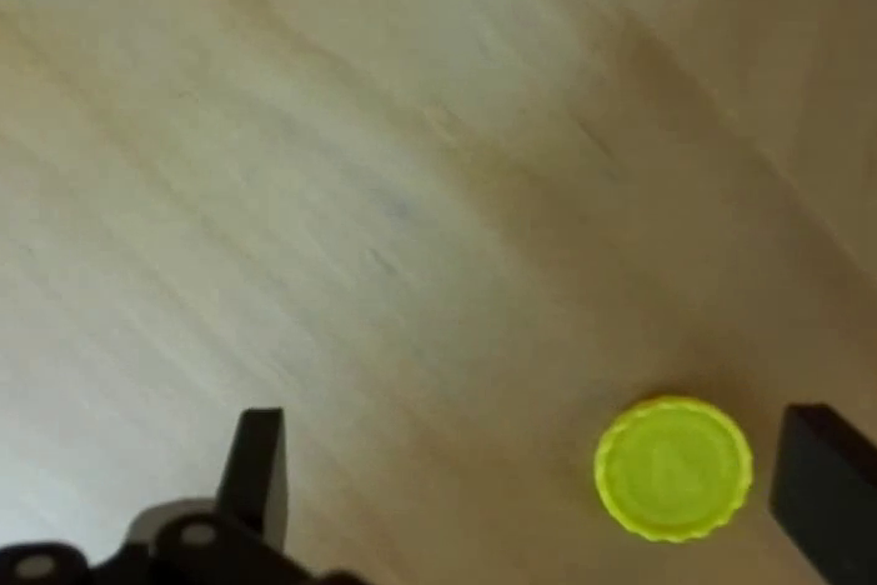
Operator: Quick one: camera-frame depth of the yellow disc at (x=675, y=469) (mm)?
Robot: 194 mm.
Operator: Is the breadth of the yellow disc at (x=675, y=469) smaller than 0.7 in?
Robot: Nope.
